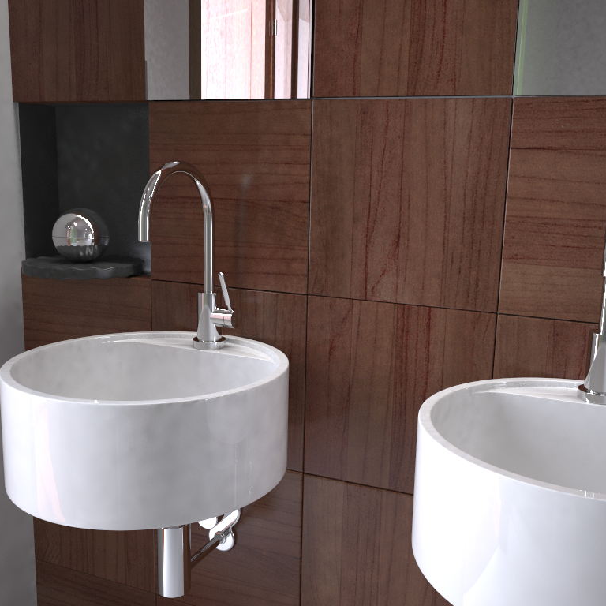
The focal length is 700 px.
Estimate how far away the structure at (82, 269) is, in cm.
134.3
